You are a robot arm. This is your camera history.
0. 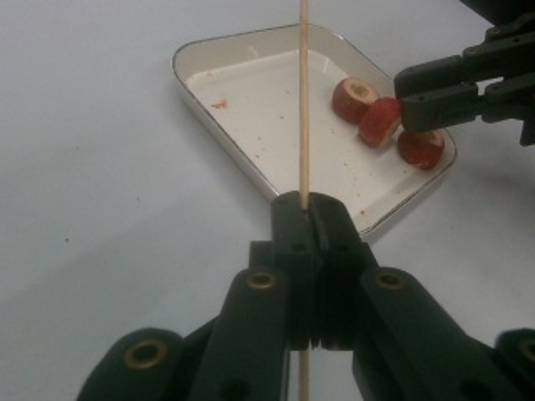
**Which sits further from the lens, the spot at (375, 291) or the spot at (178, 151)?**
spot at (178, 151)

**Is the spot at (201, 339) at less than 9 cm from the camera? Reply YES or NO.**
YES

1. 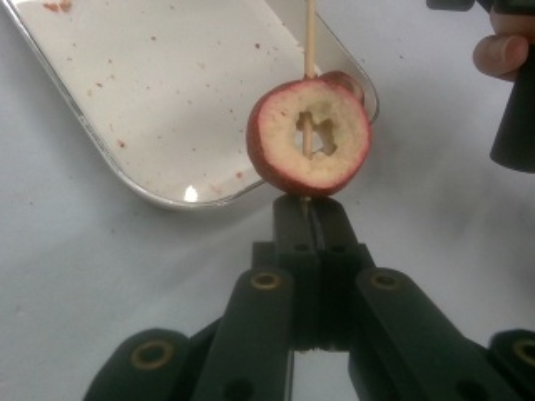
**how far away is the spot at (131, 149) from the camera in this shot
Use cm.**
13.8

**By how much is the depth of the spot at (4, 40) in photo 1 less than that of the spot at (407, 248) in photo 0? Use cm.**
6.4

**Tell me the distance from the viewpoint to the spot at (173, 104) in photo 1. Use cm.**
15.6

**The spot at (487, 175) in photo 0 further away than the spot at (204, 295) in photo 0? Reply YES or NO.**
YES

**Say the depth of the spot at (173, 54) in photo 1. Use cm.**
16.8

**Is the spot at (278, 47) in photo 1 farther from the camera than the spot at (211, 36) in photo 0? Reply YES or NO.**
NO

